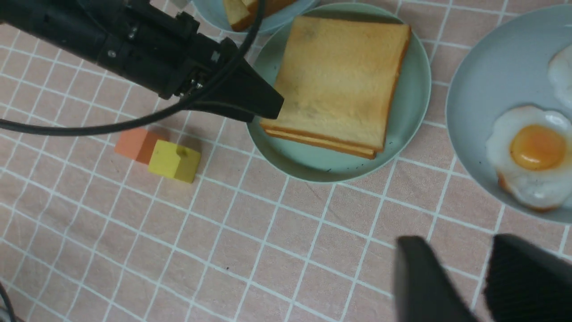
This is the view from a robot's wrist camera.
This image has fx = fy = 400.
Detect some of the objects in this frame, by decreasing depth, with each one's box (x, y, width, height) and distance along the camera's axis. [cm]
orange toy block: [114, 128, 54, 37], 43.5 cm
yellow toy block: [148, 140, 53, 43], 41.9 cm
green plate: [248, 3, 183, 180], 38.3 cm
toasted bread slice: [265, 130, 111, 30], 37.0 cm
toasted bread slice: [261, 16, 150, 136], 36.7 cm
fried egg: [486, 106, 86, 106], 33.3 cm

